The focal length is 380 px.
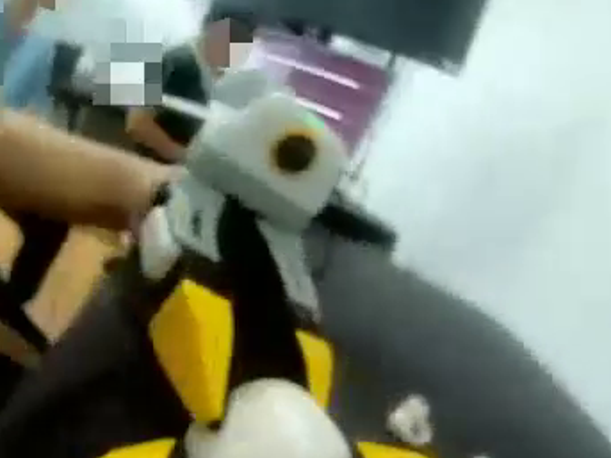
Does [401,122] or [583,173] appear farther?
[401,122]

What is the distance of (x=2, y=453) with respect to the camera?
0.073 m

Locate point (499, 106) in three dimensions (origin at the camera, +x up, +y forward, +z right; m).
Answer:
(0.404, 1.045, 0.621)

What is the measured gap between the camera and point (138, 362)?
150 millimetres

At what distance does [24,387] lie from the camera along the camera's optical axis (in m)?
0.104

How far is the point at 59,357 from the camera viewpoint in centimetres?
12.7

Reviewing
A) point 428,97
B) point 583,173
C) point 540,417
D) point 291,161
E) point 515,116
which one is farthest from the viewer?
point 428,97

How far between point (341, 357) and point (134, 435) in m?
0.167

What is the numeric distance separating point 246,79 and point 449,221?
1.045 m

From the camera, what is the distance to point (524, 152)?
880 mm

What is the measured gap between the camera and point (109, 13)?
7.148 feet

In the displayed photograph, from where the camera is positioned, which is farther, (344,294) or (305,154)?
(344,294)

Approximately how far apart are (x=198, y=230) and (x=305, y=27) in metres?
0.753

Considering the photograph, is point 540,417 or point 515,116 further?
point 515,116

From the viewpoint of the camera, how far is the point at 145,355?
158mm

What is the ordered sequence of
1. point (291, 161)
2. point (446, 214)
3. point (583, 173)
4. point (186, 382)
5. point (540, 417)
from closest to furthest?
point (186, 382)
point (291, 161)
point (540, 417)
point (583, 173)
point (446, 214)

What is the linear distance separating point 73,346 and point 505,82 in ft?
4.249

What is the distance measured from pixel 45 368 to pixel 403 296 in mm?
468

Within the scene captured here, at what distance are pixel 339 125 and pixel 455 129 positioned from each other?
28.96 inches

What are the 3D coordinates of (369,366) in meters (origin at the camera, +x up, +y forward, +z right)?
(-0.099, 0.260, 0.048)

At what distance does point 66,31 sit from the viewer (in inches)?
83.38

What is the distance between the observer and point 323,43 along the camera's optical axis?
765mm

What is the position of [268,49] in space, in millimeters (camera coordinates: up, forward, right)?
(423, 807, -77)
